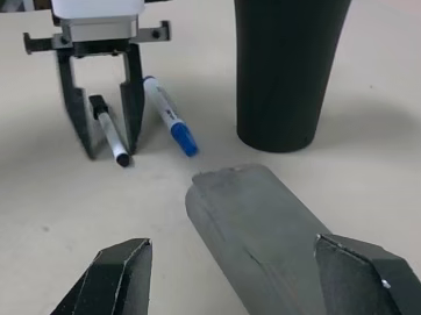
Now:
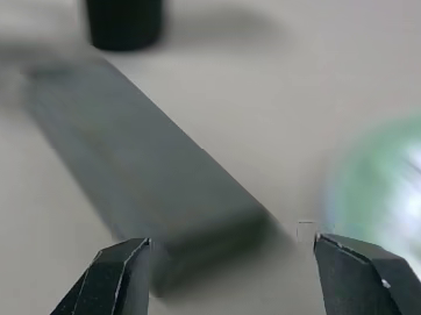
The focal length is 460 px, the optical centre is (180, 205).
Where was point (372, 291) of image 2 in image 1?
on the gripper
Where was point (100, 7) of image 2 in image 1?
[257, 110]
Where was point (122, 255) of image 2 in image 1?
on the gripper
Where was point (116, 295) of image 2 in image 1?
on the gripper
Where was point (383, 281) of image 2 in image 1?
on the gripper
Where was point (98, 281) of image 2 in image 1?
on the gripper
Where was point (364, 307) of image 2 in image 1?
on the gripper
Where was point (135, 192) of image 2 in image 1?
out of view
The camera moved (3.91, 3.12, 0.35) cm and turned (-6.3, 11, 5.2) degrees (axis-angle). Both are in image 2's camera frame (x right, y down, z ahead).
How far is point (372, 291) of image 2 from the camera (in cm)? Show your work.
Same point in image 1: it moves with the camera, so can't triangulate
Depth by eye: about 7.5 cm
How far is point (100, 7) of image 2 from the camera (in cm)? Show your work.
Same point in image 1: (257, 110)
Lens distortion: small
Corrected for the turn = (257, 110) rotated by (6.3, -11, -5.2) degrees = (158, 54)
Disparity in x = 158 - 100 = 58 px
Pixels from centre = 158 - 180 = -22 px
Depth = (focal length * move right - pixels from centre * move ahead) / disparity = (460 * 3.91 - (-22) * 0.35) / 58 = (1798.6 - (-7.7)) / 58 = 1806.3 / 58 = 31.1 cm
